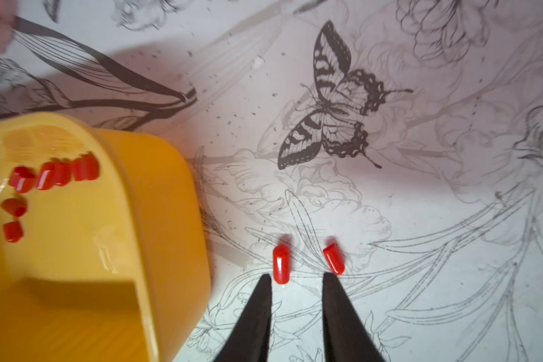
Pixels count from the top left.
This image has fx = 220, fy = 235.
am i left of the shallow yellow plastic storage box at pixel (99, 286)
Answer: No
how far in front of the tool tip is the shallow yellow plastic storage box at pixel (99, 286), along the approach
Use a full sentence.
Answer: Along where the gripper points, the separation between its tips and the shallow yellow plastic storage box at pixel (99, 286) is 67 millimeters.
